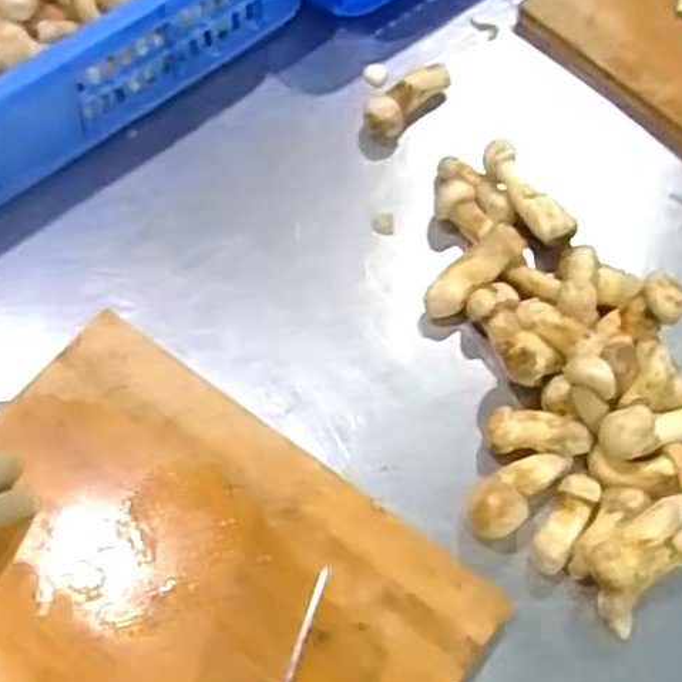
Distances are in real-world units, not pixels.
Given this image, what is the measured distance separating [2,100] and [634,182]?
517 millimetres

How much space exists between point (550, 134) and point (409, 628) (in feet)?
1.53

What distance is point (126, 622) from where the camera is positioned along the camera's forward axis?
0.60 metres

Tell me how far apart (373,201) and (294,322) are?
132 millimetres

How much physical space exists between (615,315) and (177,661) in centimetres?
41.1

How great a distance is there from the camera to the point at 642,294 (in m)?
0.69

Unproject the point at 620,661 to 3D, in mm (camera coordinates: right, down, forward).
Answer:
(195, 223, 606)

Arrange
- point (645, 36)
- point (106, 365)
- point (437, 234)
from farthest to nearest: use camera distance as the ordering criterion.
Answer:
point (645, 36) > point (437, 234) > point (106, 365)

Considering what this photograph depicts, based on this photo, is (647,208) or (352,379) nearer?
(352,379)

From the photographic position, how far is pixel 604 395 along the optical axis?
0.62m

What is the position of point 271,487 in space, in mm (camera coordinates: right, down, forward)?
(-49, 105, 646)

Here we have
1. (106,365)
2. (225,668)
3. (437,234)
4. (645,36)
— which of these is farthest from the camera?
(645,36)

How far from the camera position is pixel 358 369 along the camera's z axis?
0.72 metres

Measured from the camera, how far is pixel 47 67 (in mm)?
741

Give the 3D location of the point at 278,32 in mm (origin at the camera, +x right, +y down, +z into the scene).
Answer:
(-56, -278, 889)

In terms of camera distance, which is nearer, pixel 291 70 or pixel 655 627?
pixel 655 627

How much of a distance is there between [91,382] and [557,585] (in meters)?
0.37

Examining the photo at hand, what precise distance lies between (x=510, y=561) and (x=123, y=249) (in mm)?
399

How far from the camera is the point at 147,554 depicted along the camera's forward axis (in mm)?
623

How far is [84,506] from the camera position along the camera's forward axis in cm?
63.3

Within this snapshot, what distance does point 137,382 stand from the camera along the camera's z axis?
0.69m

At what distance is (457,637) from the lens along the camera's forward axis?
1.941 ft

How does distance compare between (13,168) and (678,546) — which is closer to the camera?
(678,546)
